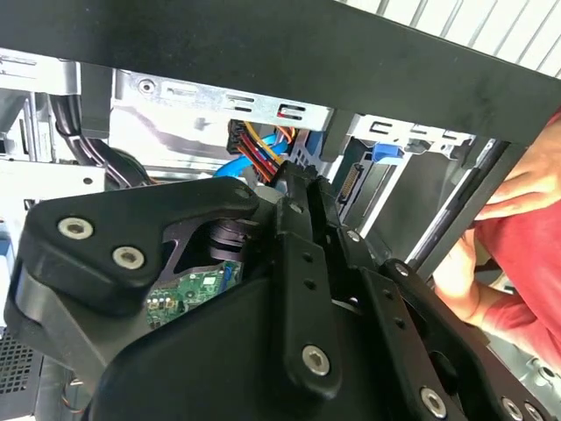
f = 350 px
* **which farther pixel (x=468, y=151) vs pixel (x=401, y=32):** pixel (x=468, y=151)
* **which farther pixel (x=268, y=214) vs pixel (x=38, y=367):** pixel (x=38, y=367)
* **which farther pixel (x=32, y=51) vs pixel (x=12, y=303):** pixel (x=32, y=51)
